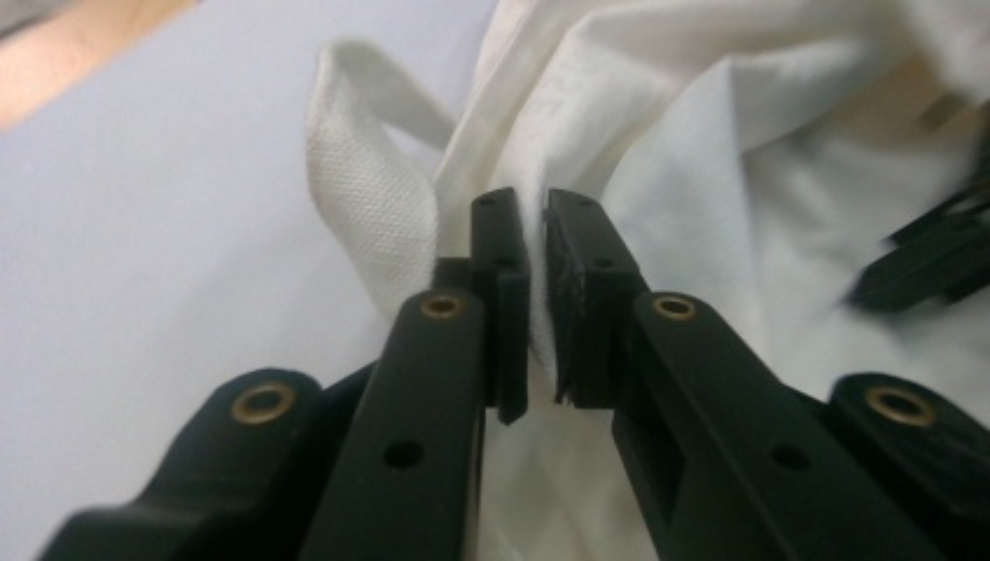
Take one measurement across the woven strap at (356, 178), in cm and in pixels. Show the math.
Physical size ≈ 2.5 cm
Edges: (309, 171), (432, 189)
Size in pixels = √((432 - 309)² + (189 - 171)²) = 124 px
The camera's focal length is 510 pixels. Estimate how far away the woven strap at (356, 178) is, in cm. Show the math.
Distance = focal length × physical size / size in pixels = 510 × 2.5 / 124 = 10.3 cm
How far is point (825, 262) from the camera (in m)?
0.16
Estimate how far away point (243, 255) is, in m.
0.20
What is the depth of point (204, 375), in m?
0.17
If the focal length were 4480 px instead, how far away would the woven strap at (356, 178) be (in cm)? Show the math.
Distance = focal length × physical size / size in pixels = 4480 × 2.5 / 124 = 90.3 cm
